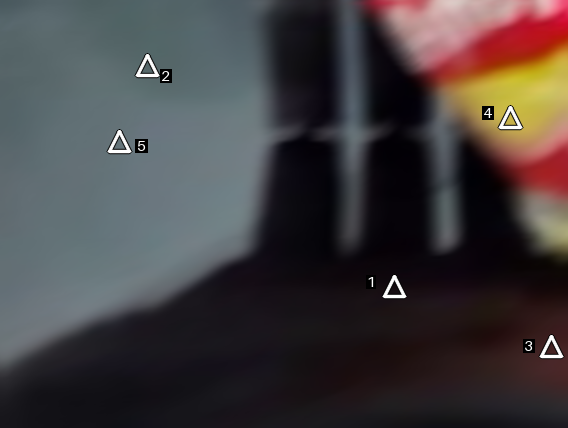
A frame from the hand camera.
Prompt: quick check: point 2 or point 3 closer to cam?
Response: point 3

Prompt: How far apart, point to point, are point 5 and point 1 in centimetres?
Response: 34.9

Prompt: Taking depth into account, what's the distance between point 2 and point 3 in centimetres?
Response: 38.7

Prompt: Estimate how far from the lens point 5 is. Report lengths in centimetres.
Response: 41.2

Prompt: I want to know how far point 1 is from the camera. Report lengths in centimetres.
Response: 8.4

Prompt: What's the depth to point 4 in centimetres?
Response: 8.8

